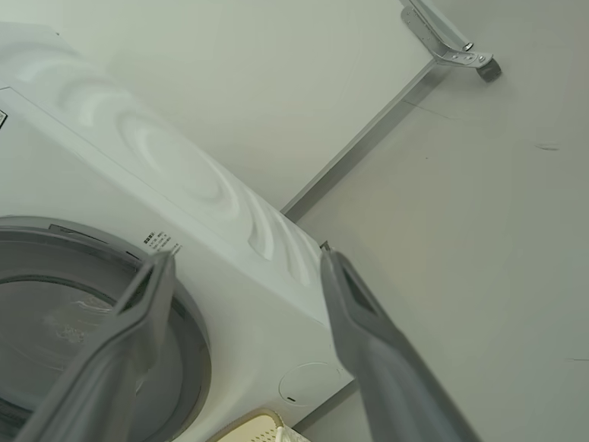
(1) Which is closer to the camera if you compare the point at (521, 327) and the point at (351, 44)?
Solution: The point at (521, 327) sits closer.
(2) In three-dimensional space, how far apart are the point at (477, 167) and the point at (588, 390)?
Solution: That's roughly 18.3 inches.
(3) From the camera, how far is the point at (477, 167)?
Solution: Somewhere near 31.6 inches.
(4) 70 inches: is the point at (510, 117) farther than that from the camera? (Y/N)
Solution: N
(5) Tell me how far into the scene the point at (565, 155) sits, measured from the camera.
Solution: It's roughly 26.6 inches from the lens.
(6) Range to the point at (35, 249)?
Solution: 15.9 inches or so.
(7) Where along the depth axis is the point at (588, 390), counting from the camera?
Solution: 17.4 inches, roughly.
